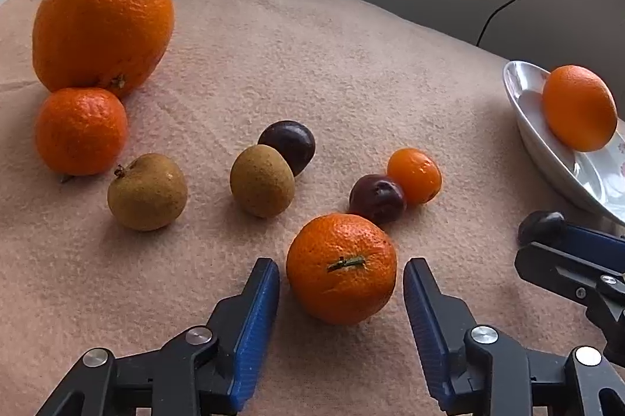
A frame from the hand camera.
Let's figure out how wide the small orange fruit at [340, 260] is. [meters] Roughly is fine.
0.03 m
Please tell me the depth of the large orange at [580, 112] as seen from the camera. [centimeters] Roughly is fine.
23 cm
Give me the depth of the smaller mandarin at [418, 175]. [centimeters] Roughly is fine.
16 cm
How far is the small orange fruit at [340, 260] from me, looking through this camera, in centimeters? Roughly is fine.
10 cm
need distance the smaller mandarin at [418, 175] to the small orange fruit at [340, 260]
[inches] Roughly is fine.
3 in
